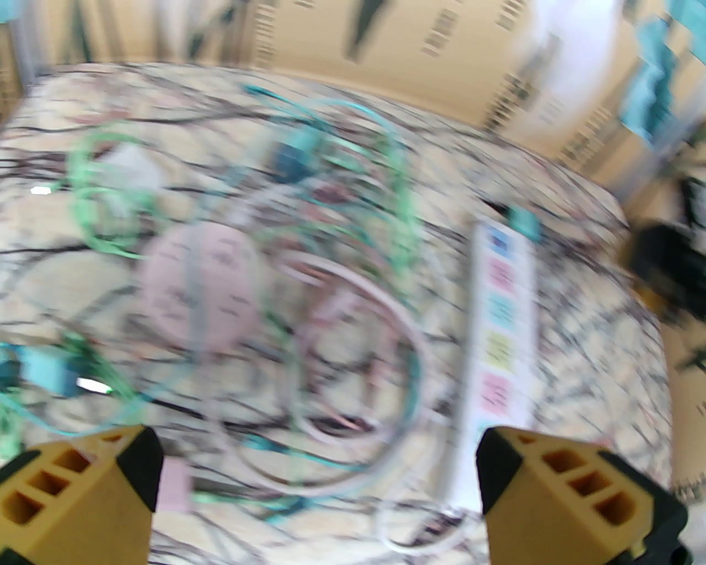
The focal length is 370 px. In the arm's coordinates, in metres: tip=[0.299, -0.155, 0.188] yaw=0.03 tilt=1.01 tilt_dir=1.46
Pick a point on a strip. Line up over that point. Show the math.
Strip: pixel (499, 336)
Going straight down, the gripper lands at: (252, 454)
Offset right in the image ≈ 0.215 m
Offset up in the image ≈ 0.091 m
Image right, in the arm's axes = (cos(yaw), sin(yaw)) = (cos(0.03), sin(0.03)) = (1.000, 0.030)
Image up, in the arm's axes = (-sin(yaw), cos(yaw)) = (-0.030, 1.000)
Move = offset right × image right + offset up × image up = 0.215 × (1.000, 0.030) + 0.091 × (-0.030, 1.000) = (0.212, 0.097) m
New position = tip + move = (0.299, -0.155) + (0.212, 0.097) = (0.511, -0.058) m
Distance to move = √(0.212² + 0.097²) = 0.233 m
Already lined up (within 0.02 m)? 0.233 ≥ 0.02, so no
